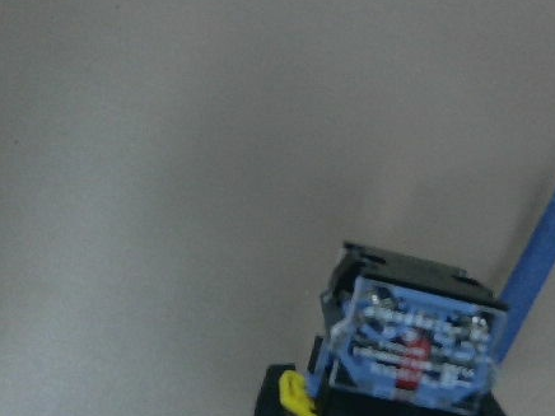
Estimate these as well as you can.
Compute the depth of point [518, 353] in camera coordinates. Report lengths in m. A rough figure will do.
Point [518, 353] sits about 0.18 metres away.
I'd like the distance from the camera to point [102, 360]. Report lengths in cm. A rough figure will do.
19 centimetres or so.
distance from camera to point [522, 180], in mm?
177 millimetres.
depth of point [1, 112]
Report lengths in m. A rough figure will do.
About 0.20 metres from the camera.
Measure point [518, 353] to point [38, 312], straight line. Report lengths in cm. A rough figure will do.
My estimate is 15 centimetres.
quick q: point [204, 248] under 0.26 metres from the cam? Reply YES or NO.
YES
